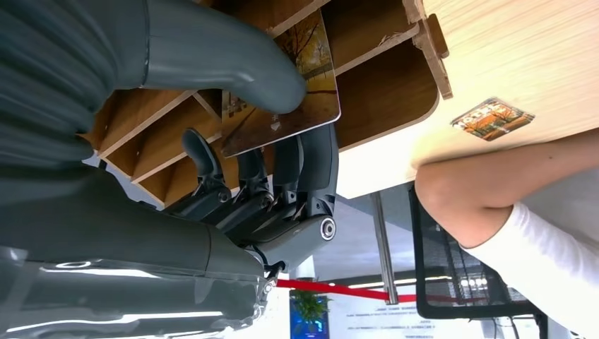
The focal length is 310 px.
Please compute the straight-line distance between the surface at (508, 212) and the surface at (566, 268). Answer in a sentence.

The vector from the surface at (508, 212) to the surface at (566, 268) has a length of 94 mm.

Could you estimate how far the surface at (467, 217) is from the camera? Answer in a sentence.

The surface at (467, 217) lies at roughly 378 mm from the camera.

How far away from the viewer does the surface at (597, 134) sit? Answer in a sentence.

In this image, the depth of the surface at (597, 134) is roughly 356 mm.

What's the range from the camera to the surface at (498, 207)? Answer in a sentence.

From where the picture was taken, the surface at (498, 207) is about 370 mm away.

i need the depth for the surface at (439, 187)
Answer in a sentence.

The range from the camera to the surface at (439, 187) is 385 mm.

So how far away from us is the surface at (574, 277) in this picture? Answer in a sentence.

From the lens, the surface at (574, 277) is about 361 mm away.

